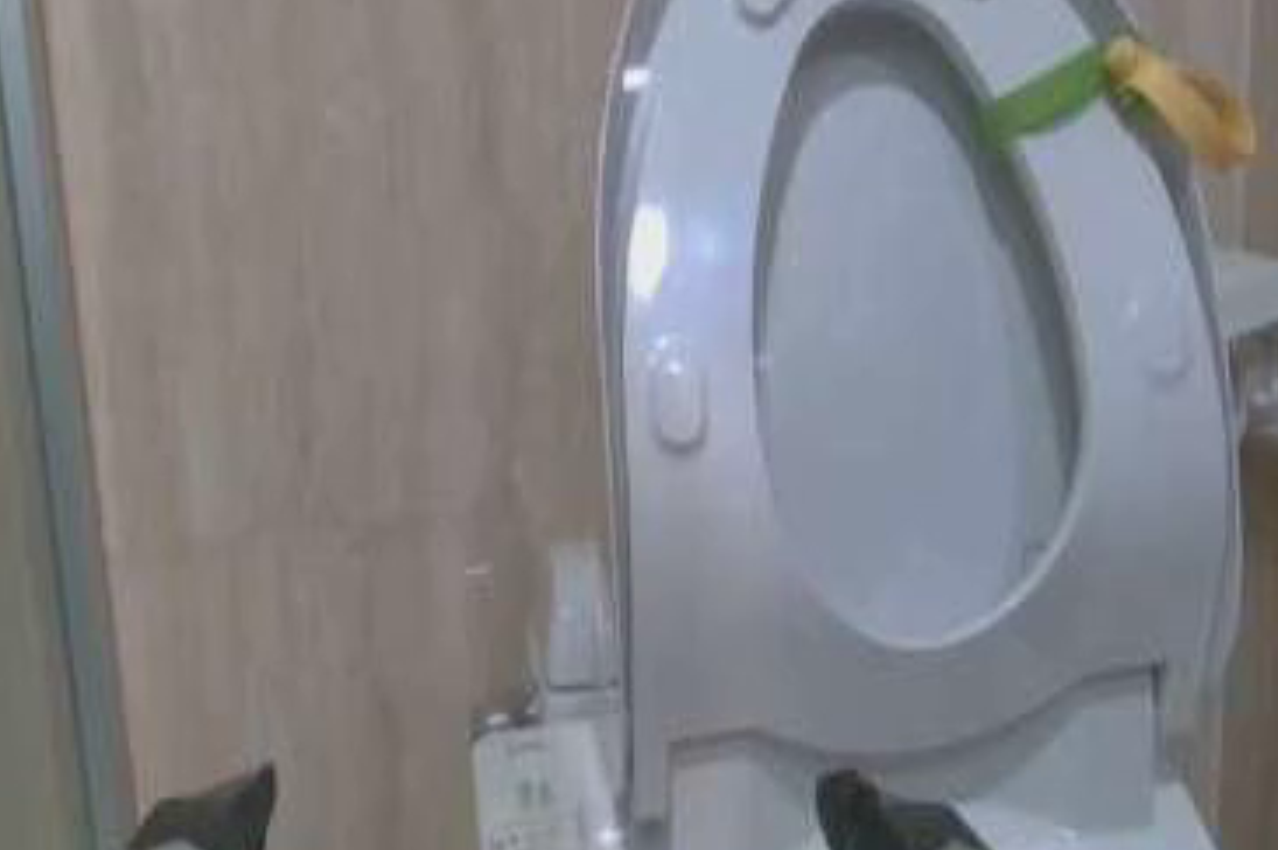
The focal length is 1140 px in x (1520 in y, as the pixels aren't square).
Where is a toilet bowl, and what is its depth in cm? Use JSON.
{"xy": [926, 501], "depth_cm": 75.7}
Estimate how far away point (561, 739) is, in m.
0.812
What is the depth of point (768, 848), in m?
0.739
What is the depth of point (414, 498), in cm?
103.1
